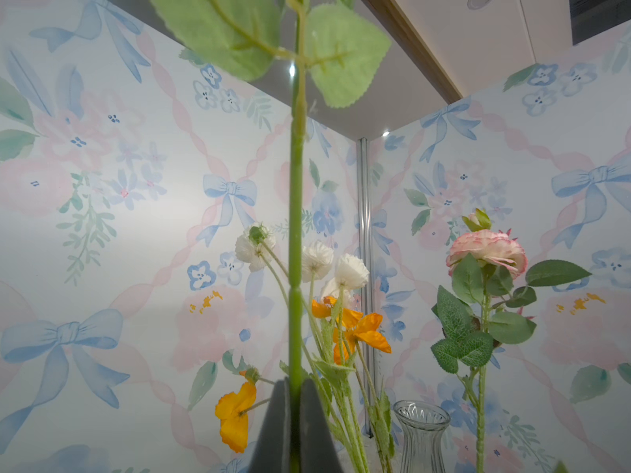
Let me know the depth of pixel (191, 373).
50.4 cm
Pixel (260, 73) is it farther from camera than pixel (569, 111)? Answer yes or no.
No
What's the distance to pixel (224, 177) from the camera position?
61.4 cm
How far does the camera sit from pixel (135, 127)?
48.3 cm
Work out how far pixel (467, 408) is from the camera's viewpoint.
73.7 cm
I'd like the distance from the camera to pixel (240, 74).
8.3 cm
